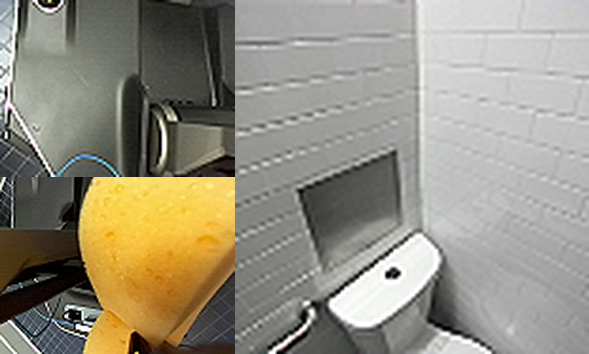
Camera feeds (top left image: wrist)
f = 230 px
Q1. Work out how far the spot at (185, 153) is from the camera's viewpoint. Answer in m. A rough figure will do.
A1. ~0.30 meters

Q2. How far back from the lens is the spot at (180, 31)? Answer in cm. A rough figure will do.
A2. ~53 centimeters

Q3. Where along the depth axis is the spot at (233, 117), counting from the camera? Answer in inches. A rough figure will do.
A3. ~15 inches

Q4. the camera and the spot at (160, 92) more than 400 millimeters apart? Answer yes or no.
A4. yes

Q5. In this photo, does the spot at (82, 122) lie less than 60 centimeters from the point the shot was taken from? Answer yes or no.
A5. yes

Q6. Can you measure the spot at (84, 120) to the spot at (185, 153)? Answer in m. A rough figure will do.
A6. ~0.18 meters

